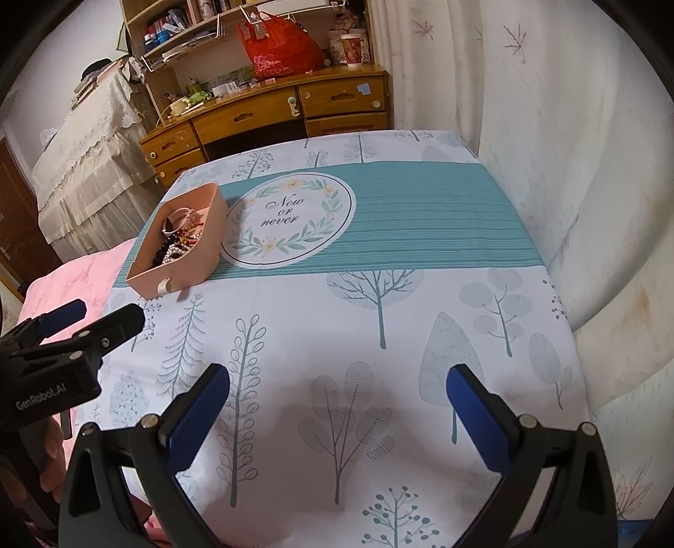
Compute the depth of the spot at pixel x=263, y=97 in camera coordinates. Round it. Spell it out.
Seventy-eight centimetres
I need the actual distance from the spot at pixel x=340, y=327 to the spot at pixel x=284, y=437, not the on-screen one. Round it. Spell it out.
Eleven centimetres
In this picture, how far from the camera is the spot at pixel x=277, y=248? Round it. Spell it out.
Thirty-one centimetres
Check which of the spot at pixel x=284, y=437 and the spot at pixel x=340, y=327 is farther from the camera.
The spot at pixel x=340, y=327
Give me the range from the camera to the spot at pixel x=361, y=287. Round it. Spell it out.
Twenty-six centimetres
